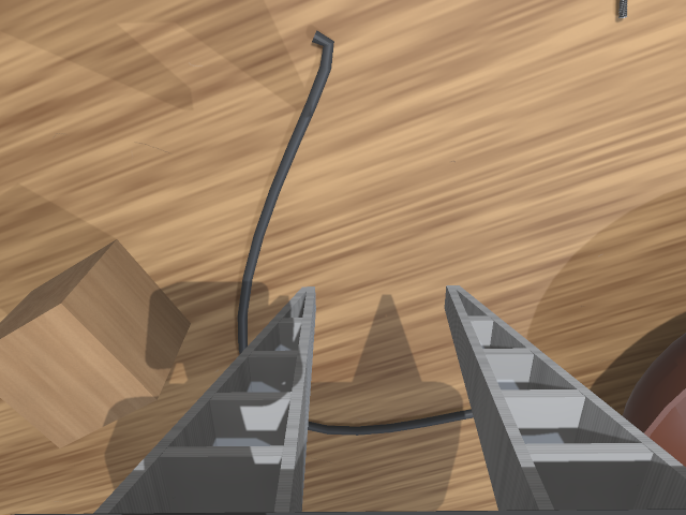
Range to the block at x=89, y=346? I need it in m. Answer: roughly 0.199 m
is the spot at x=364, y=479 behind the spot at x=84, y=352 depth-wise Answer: yes
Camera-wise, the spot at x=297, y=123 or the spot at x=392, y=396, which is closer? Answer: the spot at x=297, y=123
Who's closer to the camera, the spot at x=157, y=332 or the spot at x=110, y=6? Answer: the spot at x=110, y=6
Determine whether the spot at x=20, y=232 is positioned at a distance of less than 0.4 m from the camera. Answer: yes
